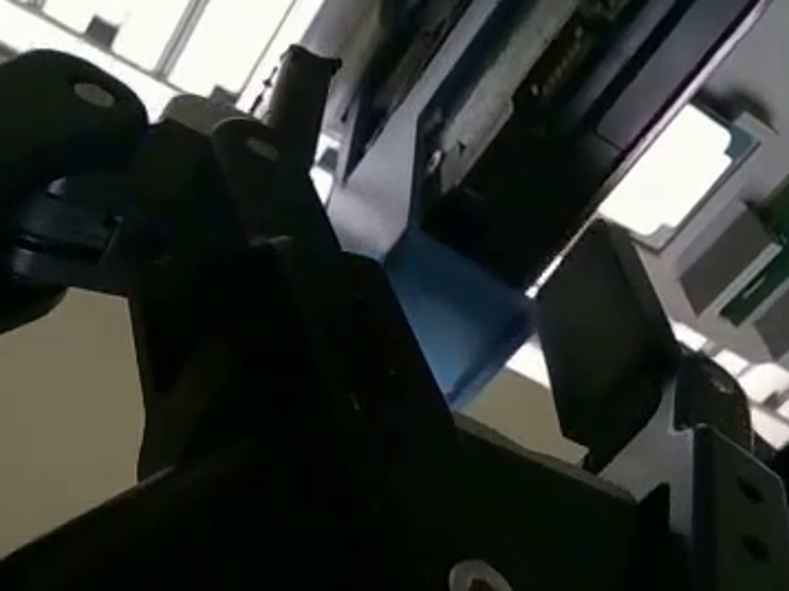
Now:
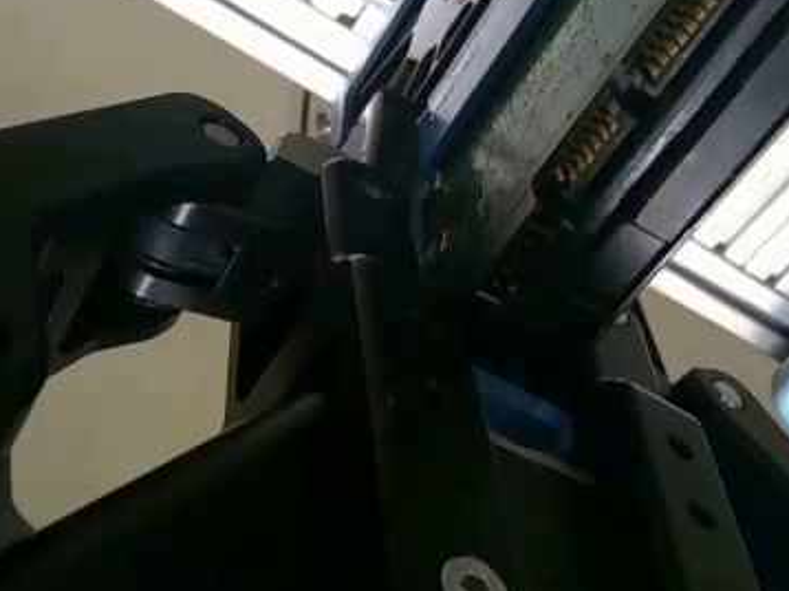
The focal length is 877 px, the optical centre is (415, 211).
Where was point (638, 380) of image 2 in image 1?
on the gripper
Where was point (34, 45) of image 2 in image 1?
hidden
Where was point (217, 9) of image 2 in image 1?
hidden
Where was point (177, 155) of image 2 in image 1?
on the gripper
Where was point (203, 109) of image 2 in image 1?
on the gripper
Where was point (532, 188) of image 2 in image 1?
moved
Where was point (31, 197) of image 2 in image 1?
on the gripper
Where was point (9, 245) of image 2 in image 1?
on the gripper
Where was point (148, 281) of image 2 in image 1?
on the gripper
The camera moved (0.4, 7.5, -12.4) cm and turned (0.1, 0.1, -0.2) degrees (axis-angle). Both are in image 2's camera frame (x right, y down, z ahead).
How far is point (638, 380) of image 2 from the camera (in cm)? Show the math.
In image 1: it moves with the camera, so can't triangulate
Estimated depth ≈ 11.4 cm
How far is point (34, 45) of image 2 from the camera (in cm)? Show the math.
In image 1: hidden, so can't triangulate
Estimated depth ≈ 122.9 cm
